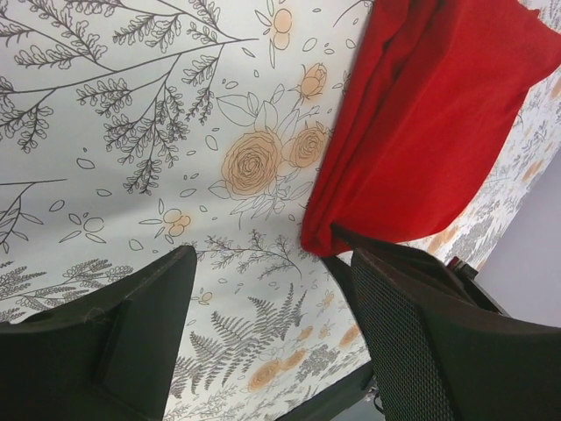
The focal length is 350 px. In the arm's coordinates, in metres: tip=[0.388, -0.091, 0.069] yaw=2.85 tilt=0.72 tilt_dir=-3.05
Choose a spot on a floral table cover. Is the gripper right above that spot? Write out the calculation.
Floral table cover: at (166, 124)
Going straight down, the gripper lands at: (207, 200)
Offset right in the image ≈ -0.015 m
Offset up in the image ≈ 0.047 m
Image right, in the arm's axes = (cos(yaw), sin(yaw)) = (cos(2.85), sin(2.85)) = (-0.958, 0.287)
Image up, in the arm's axes = (-sin(yaw), cos(yaw)) = (-0.287, -0.958)
Move = offset right * image right + offset up * image up = -0.015 * (-0.958, 0.287) + 0.047 * (-0.287, -0.958) = (0.001, -0.049) m
New position = tip + move = (0.388, -0.091) + (0.001, -0.049) = (0.389, -0.140) m
Length of the move = sqrt(0.001^2 + (-0.049)^2) = 0.049 m
Lined up (within 0.02 m)? 0.049 >= 0.02, so no
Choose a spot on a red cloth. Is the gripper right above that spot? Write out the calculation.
Red cloth: at (415, 162)
Going straight down, the gripper lands at: (207, 200)
Offset right in the image ≈ 0.166 m
Offset up in the image ≈ -0.020 m (as if seen from straight overhead; perspective puts the point's pixel above the landing spot)
Image right, in the arm's axes = (cos(yaw), sin(yaw)) = (cos(2.85), sin(2.85)) = (-0.958, 0.287)
Image up, in the arm's axes = (-sin(yaw), cos(yaw)) = (-0.287, -0.958)
Move = offset right * image right + offset up * image up = 0.166 * (-0.958, 0.287) + (-0.020) * (-0.287, -0.958) = (-0.153, 0.067) m
New position = tip + move = (0.388, -0.091) + (-0.153, 0.067) = (0.235, -0.024) m
Length of the move = sqrt((-0.153)^2 + 0.067^2) = 0.167 m
Lined up (within 0.02 m)? 0.167 >= 0.02, so no
